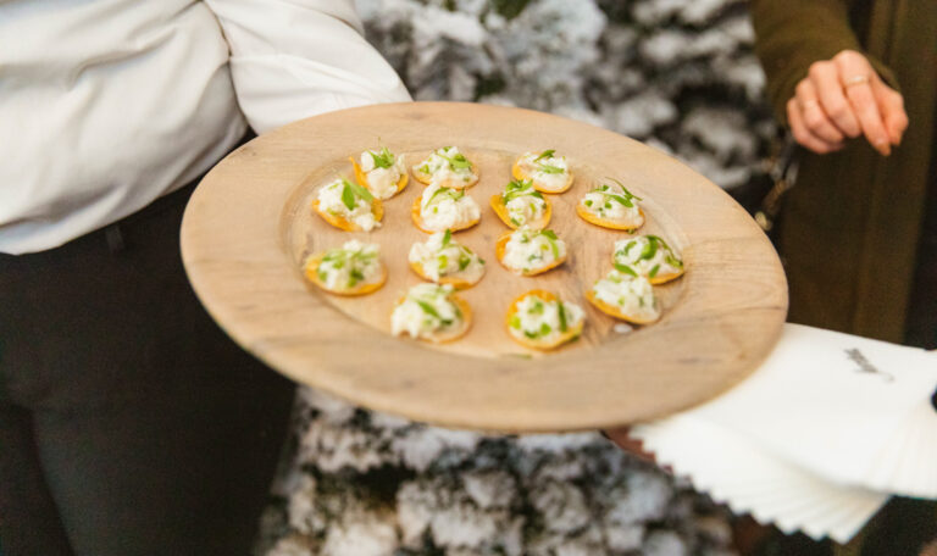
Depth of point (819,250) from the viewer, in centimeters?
Approximately 69.0cm.
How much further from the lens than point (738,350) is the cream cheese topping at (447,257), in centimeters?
My estimate is 6.6cm.
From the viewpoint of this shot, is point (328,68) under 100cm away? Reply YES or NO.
YES
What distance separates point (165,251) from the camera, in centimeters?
Somewhere near 55.8cm.
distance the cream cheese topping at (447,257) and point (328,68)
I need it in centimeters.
About 18.3cm apart.
